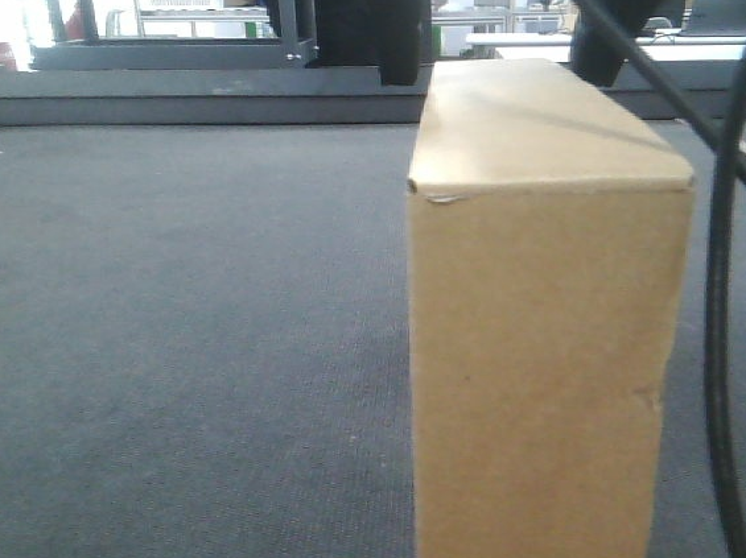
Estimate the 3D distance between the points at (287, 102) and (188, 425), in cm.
73.7
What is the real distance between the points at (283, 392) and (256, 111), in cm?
72.5
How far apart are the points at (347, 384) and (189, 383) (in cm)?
8.5
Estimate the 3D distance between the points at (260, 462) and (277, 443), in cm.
1.4
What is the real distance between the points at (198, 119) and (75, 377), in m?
0.71
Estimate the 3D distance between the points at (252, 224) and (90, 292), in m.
0.17
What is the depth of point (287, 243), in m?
0.55
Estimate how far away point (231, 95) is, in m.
0.95
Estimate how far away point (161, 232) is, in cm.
57.8
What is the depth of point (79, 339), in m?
0.40
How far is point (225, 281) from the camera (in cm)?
47.2
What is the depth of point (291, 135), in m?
0.96
